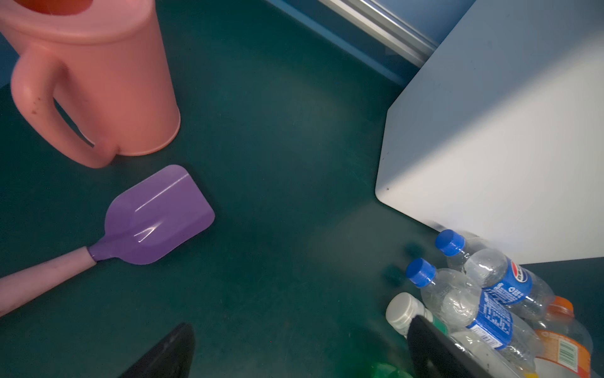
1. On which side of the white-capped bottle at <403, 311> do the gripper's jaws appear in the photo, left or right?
Left
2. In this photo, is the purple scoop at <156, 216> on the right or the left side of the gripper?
Left
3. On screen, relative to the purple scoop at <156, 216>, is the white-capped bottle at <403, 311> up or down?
Down
